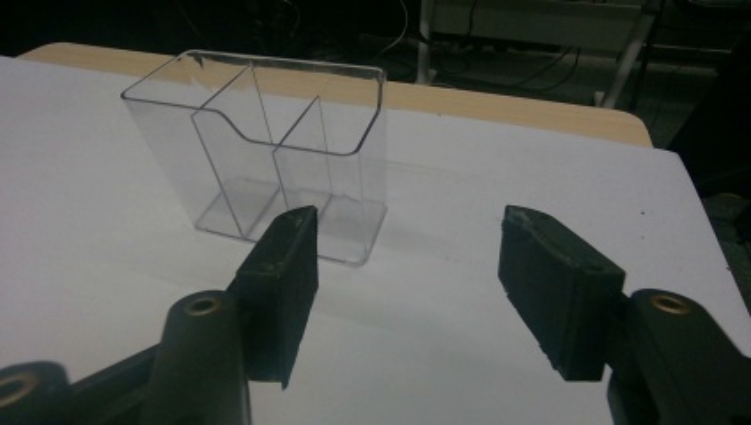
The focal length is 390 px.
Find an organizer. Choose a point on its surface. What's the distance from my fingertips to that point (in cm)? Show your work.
Where the fingertips would meet: pixel (404, 241), depth ≈ 11.2 cm
Organizer: pixel (261, 128), depth ≈ 25.0 cm
Ahead = object depth - fingertip depth = 25.0 - 11.2 = 13.8 cm
Right of the fingertips ≈ -8.2 cm
Down from the fingertips ≈ -6.4 cm
Distance = sqrt(ahead^2 + right^2 + down^2) = sqrt(13.8^2 + (-8.2)^2 + (-6.4)^2) = 17.3 cm
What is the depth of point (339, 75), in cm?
21.9
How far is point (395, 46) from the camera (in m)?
1.761
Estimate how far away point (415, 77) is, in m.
1.679
